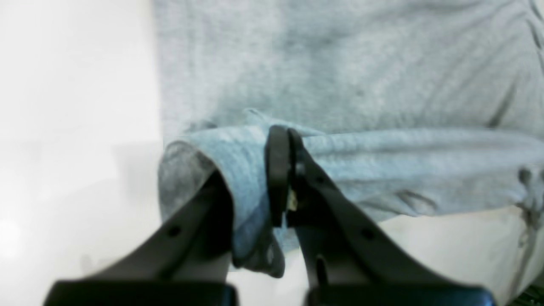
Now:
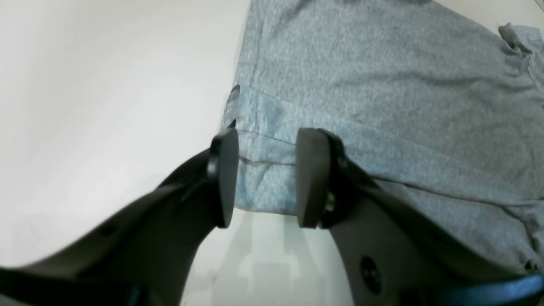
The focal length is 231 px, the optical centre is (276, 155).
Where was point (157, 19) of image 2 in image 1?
out of view
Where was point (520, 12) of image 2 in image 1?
out of view
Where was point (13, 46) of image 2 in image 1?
out of view
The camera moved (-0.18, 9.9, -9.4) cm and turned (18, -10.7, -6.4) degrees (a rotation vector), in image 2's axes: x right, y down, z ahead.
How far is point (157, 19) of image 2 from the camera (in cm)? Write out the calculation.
Match in image 1: out of view, so can't triangulate
Depth ≈ 25.3 cm
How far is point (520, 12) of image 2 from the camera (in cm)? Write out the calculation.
Match in image 1: out of view, so can't triangulate
Depth ≈ 37.0 cm
